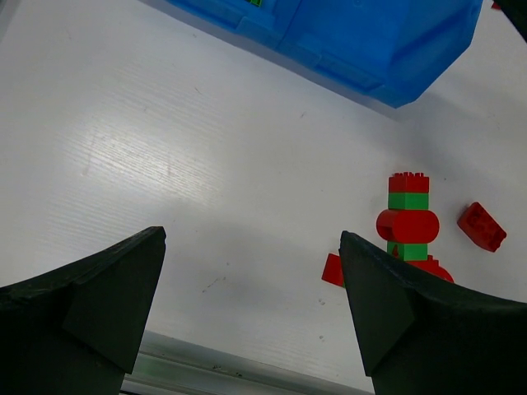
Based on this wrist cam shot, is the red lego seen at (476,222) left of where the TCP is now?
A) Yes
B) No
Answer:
B
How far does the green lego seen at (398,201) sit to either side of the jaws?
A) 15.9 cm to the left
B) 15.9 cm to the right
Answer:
B
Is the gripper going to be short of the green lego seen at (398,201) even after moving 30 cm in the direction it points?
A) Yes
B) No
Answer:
B
